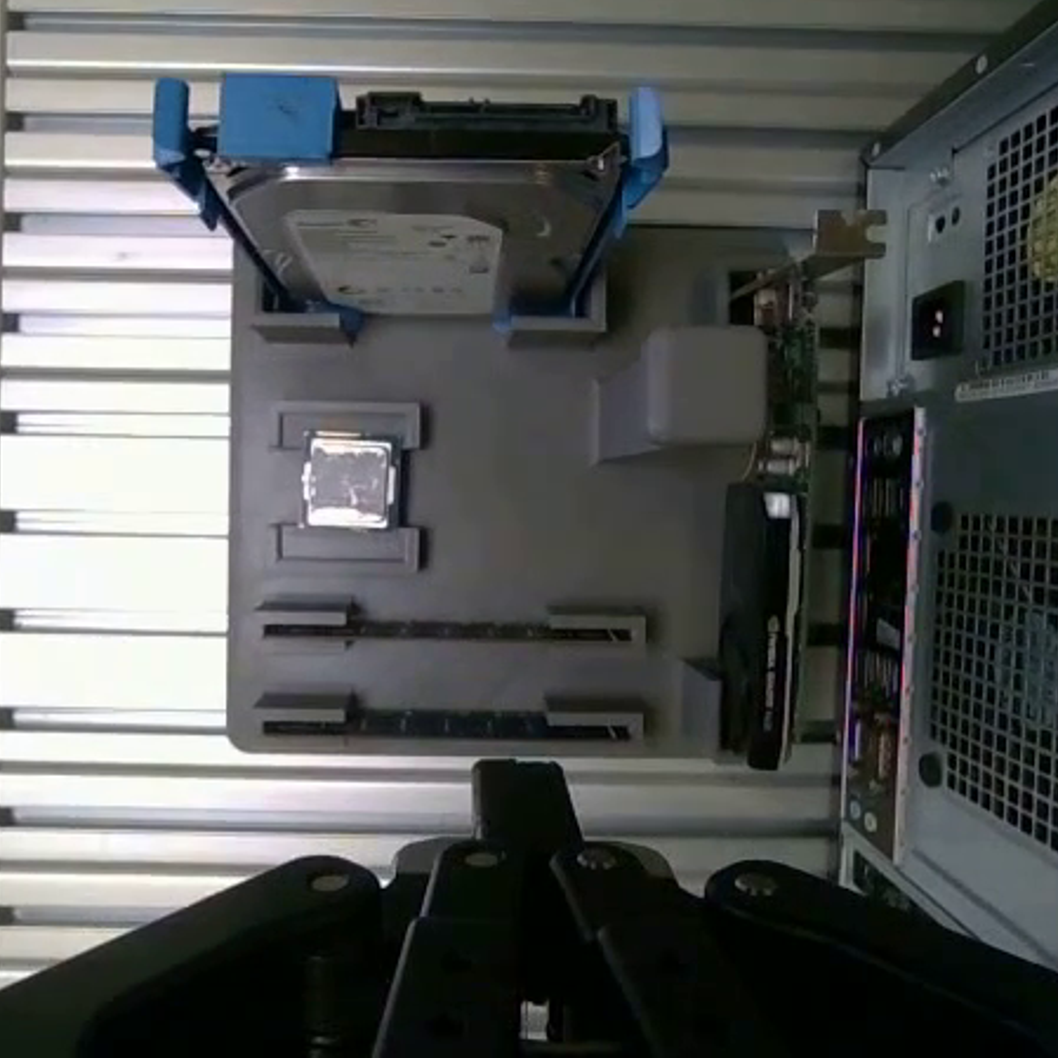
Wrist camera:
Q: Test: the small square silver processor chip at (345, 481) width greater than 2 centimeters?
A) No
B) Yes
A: B)
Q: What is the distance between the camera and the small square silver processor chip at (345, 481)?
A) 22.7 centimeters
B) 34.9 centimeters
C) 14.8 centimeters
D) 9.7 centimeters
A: B)
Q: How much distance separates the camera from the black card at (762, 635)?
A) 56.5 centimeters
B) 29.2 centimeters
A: B)
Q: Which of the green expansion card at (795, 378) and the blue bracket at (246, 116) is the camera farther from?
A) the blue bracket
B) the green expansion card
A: B)
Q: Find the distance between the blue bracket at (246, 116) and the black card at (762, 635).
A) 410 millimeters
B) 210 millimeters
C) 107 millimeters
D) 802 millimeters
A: B)
